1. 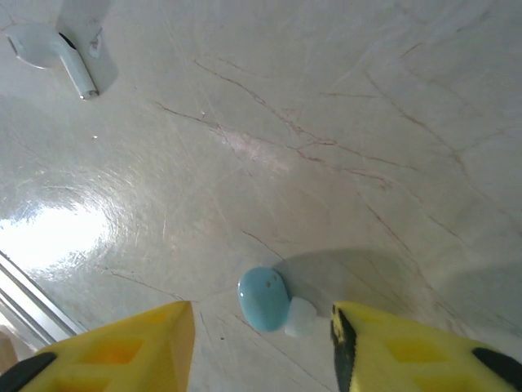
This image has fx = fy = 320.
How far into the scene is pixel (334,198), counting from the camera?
9.0 centimeters

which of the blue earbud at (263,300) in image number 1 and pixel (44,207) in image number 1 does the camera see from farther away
pixel (44,207) in image number 1

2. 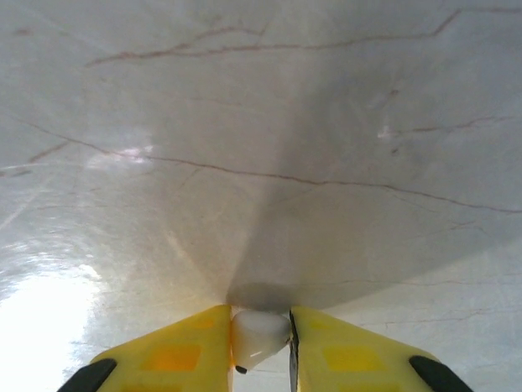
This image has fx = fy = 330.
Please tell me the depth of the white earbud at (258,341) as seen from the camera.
8.6 centimeters

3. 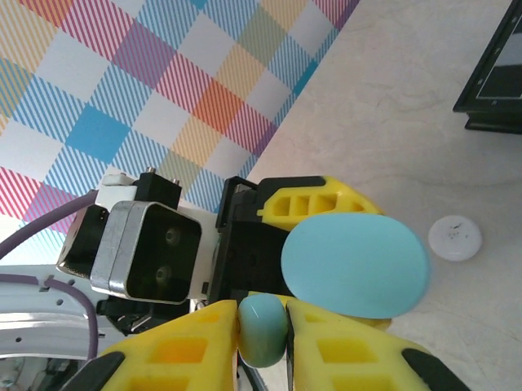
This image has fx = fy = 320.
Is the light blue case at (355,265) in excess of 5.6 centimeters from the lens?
yes

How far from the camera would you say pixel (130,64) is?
59.0 centimeters

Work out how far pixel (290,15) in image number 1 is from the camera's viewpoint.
7.9 centimeters

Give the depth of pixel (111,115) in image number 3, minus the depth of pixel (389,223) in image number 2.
54.1 centimeters

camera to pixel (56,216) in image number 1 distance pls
16.6 centimeters

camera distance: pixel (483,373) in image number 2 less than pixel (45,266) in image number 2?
no

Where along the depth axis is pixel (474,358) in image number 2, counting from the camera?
11.3 centimeters

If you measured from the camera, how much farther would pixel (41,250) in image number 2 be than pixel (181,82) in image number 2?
2.6 centimeters

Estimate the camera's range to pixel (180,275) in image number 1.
13.4 centimeters

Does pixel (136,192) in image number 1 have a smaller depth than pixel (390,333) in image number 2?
no

